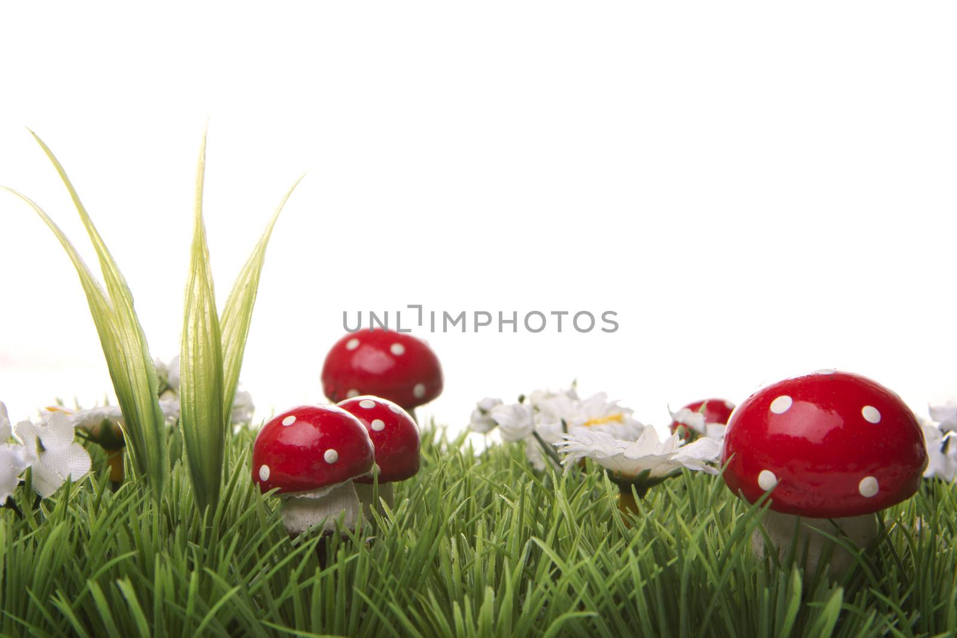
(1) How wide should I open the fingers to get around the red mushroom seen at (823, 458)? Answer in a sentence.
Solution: The red mushroom seen at (823, 458) measures 3.5 cm across.
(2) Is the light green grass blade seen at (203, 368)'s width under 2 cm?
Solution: yes
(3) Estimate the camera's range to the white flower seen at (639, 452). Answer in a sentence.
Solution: From the lens, the white flower seen at (639, 452) is about 25.1 cm away.
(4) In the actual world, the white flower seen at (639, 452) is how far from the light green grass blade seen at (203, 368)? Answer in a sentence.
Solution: The real-world distance between the white flower seen at (639, 452) and the light green grass blade seen at (203, 368) is approximately 9.0 cm.
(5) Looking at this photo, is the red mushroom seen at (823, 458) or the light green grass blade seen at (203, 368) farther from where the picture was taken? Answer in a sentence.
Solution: Ranking the red mushroom seen at (823, 458) and the light green grass blade seen at (203, 368) by depth, the farther comes out as the light green grass blade.
